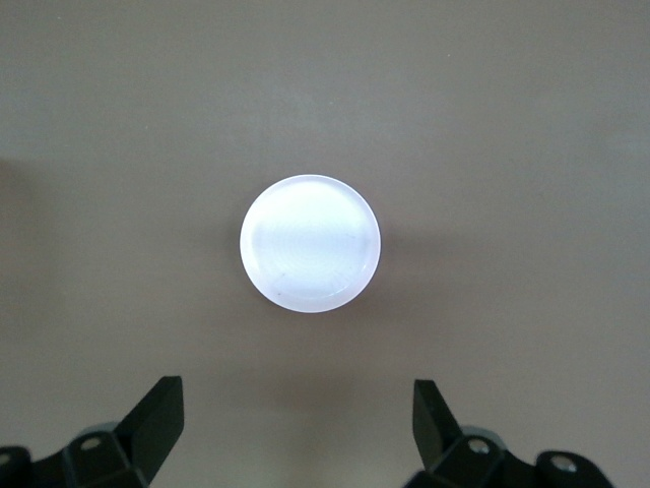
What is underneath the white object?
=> A plain greyish-beige surface is underneath the white object.
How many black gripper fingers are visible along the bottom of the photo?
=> Two gripper fingers
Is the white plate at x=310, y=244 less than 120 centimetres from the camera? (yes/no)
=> Yes
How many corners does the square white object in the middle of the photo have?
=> The white object is round rather than square, so it has no corners.
